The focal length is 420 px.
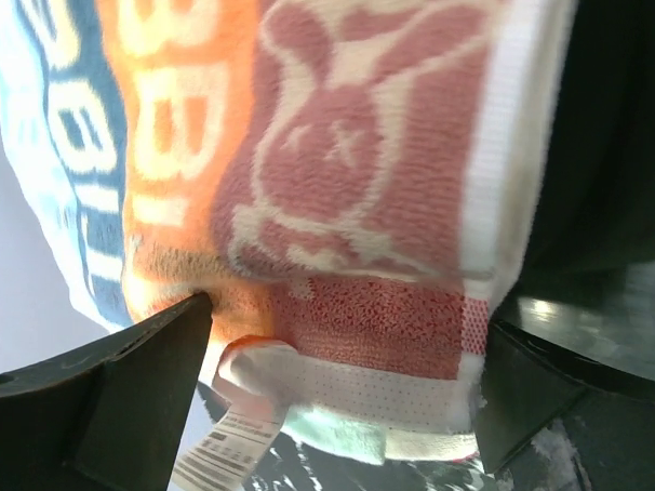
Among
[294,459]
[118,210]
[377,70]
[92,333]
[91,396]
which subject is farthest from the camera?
[92,333]

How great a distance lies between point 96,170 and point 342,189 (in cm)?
12.0

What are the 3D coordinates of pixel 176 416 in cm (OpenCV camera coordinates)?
(-4.4, 5.0, 12.2)

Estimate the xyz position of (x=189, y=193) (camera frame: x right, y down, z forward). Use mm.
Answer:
(-45, -17, 139)

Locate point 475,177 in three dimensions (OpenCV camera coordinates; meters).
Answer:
(0.033, -0.015, 0.095)

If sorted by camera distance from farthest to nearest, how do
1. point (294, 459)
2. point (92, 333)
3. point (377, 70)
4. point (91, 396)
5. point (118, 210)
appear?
point (92, 333) > point (294, 459) > point (118, 210) > point (377, 70) > point (91, 396)

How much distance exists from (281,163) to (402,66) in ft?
0.133

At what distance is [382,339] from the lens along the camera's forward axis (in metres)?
0.119

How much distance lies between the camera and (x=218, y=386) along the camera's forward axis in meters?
0.152

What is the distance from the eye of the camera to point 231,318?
14.6 cm

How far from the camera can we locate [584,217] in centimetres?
12.2

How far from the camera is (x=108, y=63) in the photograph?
154 millimetres

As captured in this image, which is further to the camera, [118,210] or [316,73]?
[118,210]

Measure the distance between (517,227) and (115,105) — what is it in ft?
0.480

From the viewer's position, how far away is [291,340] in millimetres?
136

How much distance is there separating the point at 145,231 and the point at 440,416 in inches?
4.53

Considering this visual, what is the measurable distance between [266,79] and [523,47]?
2.65 inches

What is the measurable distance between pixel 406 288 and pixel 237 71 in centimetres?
8.0

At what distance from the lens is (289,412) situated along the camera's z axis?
0.143m

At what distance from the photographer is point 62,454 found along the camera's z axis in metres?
0.071

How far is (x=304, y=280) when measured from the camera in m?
0.127

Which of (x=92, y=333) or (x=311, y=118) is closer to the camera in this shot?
(x=311, y=118)

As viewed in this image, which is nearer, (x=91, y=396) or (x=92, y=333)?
(x=91, y=396)
